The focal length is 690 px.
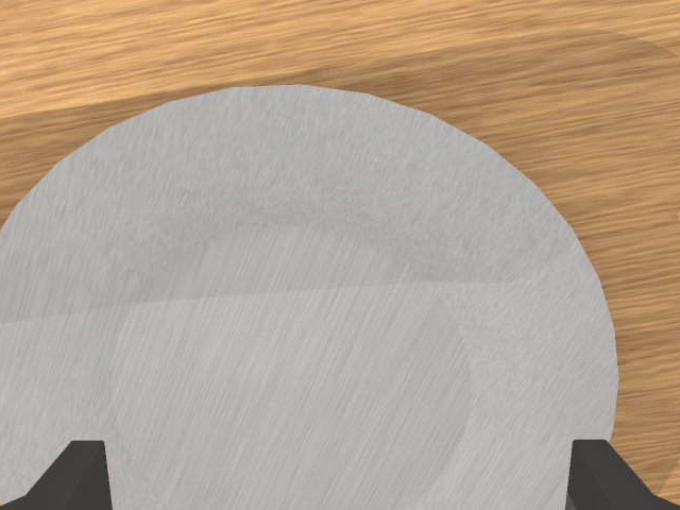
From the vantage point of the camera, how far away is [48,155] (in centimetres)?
24.8

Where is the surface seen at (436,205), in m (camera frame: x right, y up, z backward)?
(0.034, 0.017, -0.245)

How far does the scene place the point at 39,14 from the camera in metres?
0.232

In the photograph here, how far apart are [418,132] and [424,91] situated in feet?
0.064

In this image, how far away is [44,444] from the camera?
0.908ft

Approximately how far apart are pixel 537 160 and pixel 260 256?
0.350ft

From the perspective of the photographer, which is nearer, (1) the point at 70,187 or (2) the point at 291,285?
(1) the point at 70,187

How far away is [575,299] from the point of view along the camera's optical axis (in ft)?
0.836

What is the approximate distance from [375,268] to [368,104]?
2.51 inches

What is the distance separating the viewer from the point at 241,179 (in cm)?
24.2

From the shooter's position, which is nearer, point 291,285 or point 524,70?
point 524,70

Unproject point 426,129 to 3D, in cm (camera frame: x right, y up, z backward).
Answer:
(2.9, 4.2, -23.1)

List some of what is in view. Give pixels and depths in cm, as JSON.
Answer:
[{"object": "plate", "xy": [289, 315], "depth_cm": 26.7}]

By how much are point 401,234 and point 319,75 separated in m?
0.063

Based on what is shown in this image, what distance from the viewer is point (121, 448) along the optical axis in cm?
28.7

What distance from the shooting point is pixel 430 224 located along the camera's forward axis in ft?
0.817

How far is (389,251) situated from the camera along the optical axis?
0.258 m
